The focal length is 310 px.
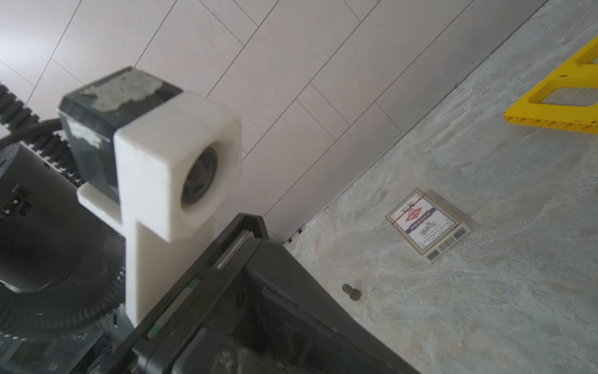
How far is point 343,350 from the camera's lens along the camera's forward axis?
11.6 cm

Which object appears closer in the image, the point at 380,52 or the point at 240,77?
the point at 240,77

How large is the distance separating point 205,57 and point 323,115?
255mm

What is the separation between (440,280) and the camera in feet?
1.377

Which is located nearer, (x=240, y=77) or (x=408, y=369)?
(x=408, y=369)

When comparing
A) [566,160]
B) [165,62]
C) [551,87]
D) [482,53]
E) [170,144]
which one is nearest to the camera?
[170,144]

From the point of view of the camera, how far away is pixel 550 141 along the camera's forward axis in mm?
434

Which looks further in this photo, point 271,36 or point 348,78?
point 348,78

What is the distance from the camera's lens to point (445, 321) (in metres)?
0.391

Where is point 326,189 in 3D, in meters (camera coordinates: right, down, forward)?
(0.053, 0.006, 0.722)

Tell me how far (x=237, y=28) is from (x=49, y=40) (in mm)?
340

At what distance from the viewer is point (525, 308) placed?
35.4 centimetres

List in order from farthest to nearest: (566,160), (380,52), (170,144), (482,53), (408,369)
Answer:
1. (482,53)
2. (380,52)
3. (566,160)
4. (408,369)
5. (170,144)

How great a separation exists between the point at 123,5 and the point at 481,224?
24.34 inches

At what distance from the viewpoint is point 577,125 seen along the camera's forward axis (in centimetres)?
41.3

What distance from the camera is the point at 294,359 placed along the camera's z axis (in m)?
0.132

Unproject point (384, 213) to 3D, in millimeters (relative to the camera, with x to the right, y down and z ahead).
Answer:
(128, 41, 537)

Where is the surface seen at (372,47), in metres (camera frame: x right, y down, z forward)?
(0.126, -0.238, 0.611)

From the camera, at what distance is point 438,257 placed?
1.439ft

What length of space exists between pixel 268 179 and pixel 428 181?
0.308 m

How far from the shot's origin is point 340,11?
22.50 inches

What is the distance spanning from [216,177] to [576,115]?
45.7 cm
